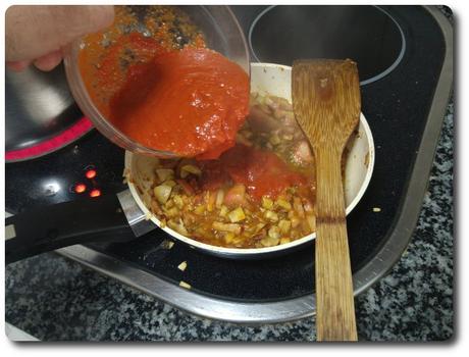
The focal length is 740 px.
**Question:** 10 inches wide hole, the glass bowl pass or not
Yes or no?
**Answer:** yes

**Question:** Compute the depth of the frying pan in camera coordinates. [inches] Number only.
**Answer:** 25.3

